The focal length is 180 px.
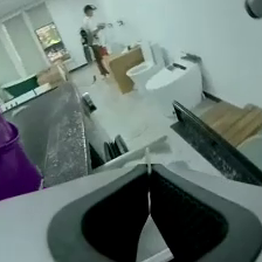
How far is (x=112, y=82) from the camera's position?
3.618 m

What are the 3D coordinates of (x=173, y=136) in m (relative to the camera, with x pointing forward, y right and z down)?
(0.281, 0.067, 0.010)

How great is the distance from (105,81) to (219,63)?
2.727 meters

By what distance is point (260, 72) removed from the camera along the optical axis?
46.03 inches

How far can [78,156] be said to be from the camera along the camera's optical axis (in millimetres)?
239

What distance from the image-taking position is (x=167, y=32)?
6.744ft

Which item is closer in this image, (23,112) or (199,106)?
(23,112)

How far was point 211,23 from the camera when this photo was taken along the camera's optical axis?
1330mm

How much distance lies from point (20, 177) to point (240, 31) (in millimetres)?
1595

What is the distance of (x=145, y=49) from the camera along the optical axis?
246.1 centimetres

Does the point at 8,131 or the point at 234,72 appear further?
the point at 234,72

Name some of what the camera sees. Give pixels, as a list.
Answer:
- thin white scoop handle [153,239]

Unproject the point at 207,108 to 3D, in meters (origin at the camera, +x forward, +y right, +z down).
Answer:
(1.965, 0.902, -0.239)

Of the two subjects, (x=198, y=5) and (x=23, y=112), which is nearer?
(x=23, y=112)

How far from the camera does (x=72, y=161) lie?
233mm

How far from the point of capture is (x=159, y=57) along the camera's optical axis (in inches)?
94.56

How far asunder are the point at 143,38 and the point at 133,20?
379mm

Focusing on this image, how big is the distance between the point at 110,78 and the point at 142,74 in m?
1.471
